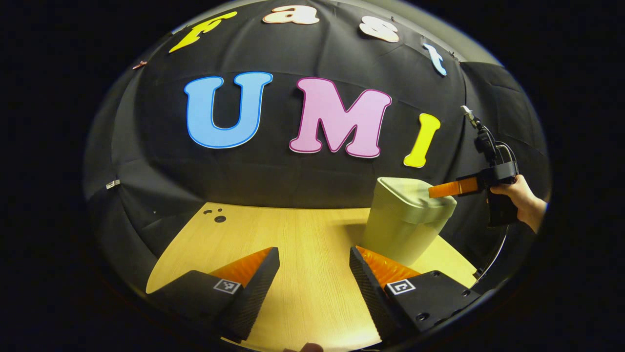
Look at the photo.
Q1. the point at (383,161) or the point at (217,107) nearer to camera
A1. point at (217,107)

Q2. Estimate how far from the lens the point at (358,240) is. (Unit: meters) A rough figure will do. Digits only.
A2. 0.53

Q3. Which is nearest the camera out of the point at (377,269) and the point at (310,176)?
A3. point at (377,269)

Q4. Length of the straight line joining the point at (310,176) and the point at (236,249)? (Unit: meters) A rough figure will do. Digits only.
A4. 0.40

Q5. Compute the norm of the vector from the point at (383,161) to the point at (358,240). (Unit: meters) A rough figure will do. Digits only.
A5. 0.36

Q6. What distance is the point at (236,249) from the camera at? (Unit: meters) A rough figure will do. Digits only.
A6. 0.42

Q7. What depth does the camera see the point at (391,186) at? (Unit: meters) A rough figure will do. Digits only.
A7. 0.37

